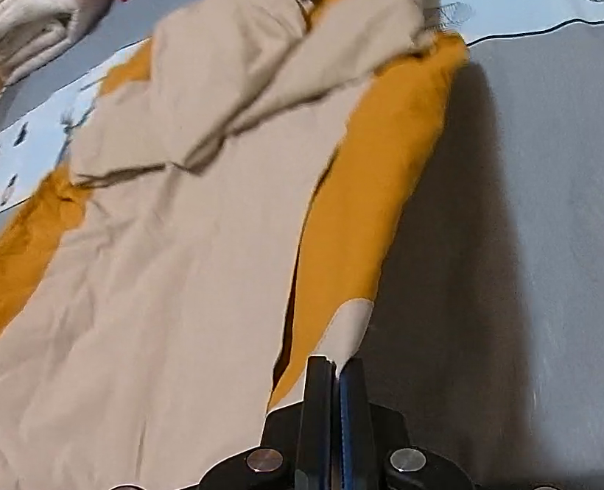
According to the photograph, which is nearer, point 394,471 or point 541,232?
point 394,471

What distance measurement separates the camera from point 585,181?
29.4 cm

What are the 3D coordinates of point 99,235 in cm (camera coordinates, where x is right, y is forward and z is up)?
(-23.1, 48.2, 1.1)

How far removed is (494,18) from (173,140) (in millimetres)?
360

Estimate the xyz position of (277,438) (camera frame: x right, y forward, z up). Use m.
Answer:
(-0.005, 0.087, -0.039)

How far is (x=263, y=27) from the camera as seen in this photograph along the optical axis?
473mm

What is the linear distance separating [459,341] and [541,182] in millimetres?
138

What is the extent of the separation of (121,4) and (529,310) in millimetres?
1125

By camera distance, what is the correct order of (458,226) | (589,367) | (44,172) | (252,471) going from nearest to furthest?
(252,471), (589,367), (458,226), (44,172)

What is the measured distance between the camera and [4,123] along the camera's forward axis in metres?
1.078

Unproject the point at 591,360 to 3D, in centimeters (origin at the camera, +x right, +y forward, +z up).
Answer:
(18.7, 24.5, -7.6)

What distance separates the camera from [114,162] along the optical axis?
500 mm

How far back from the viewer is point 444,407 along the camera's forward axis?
0.926ft

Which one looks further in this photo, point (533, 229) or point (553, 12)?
point (553, 12)

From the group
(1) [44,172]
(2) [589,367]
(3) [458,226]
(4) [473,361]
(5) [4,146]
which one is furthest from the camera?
(5) [4,146]

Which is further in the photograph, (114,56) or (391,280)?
(114,56)

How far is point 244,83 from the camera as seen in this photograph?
43.6 centimetres

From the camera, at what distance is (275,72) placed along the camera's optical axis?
1.454 ft

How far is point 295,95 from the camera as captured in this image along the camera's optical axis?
1.338 feet

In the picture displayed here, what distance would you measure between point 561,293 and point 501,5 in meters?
0.319

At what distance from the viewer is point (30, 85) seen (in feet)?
3.574

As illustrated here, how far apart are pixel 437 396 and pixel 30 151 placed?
0.944m

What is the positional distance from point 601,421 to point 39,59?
4.747 feet
